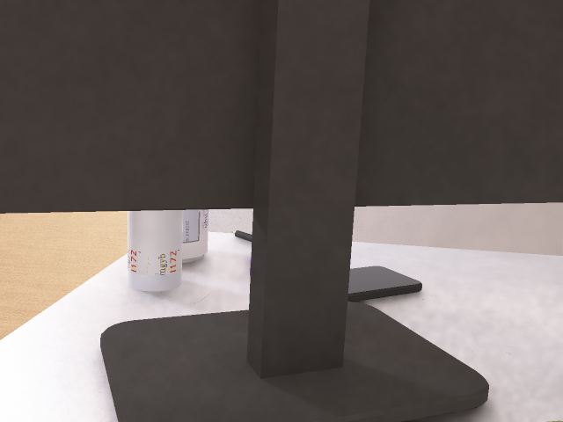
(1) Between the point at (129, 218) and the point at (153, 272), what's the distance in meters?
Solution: 0.053 m
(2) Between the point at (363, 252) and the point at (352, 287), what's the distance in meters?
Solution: 0.176 m
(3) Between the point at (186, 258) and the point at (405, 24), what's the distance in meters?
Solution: 0.348 m
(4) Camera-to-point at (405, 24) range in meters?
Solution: 0.364 m
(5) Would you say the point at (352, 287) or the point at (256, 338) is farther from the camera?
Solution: the point at (352, 287)
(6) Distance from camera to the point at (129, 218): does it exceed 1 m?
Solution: no
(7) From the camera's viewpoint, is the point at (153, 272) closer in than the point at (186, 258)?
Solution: yes
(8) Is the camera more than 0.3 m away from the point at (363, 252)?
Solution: yes
